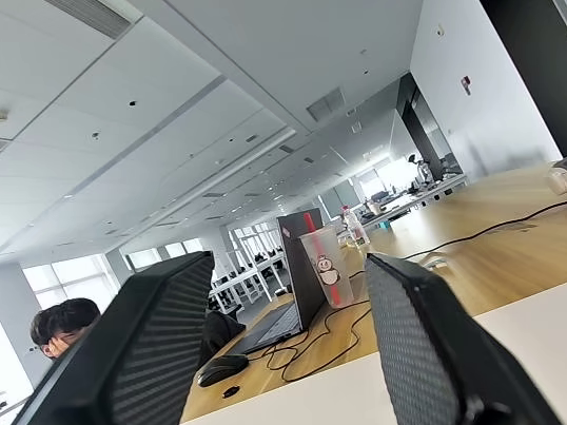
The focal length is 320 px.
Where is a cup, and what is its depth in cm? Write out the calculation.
Position in the image: (321, 246)
Endpoints: (317, 273), (343, 263)
Size in pixels = sqrt((343 - 317)^2 + (273 - 263)^2) = 28 px
Actual size: about 6.2 cm
Distance from the camera = focal length * actual size / size in pixels = 320 * 6.2 / 28 = 70.9 cm
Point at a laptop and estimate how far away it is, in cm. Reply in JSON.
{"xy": [296, 322], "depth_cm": 70.4}
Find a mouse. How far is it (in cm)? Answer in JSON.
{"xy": [218, 369], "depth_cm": 62.6}
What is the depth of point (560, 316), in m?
0.290
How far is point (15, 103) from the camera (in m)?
2.212
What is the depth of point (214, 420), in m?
0.457
